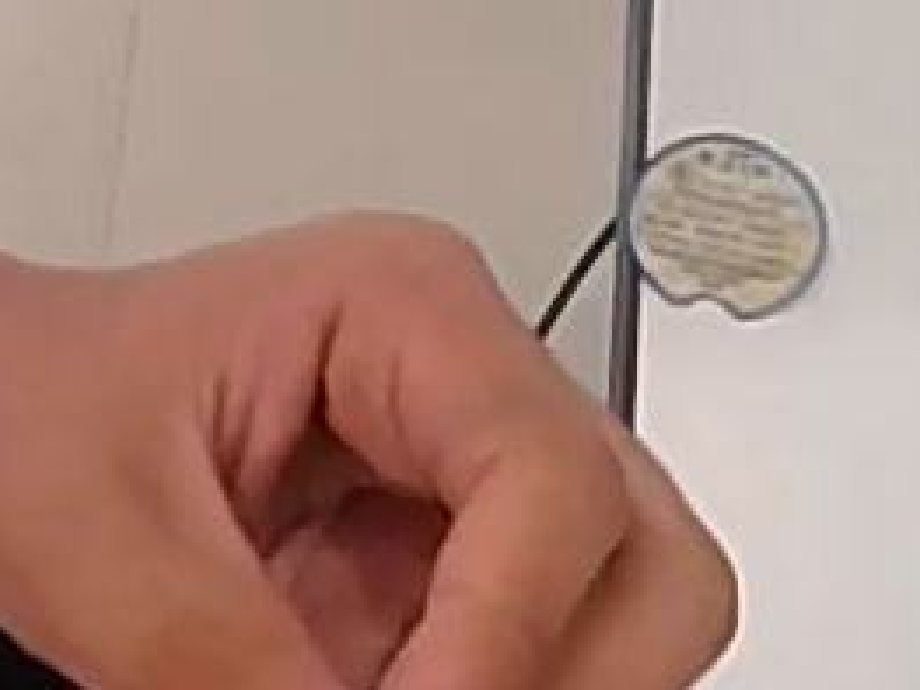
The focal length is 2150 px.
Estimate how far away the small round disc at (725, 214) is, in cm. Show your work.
Edges: (622, 225), (828, 225)
Physical size ≈ 4.5 cm
Apparent size = 828 - 622 = 206 px
Depth = focal length × physical size / apparent size = 2150 × 4.5 / 206 = 47.0 cm
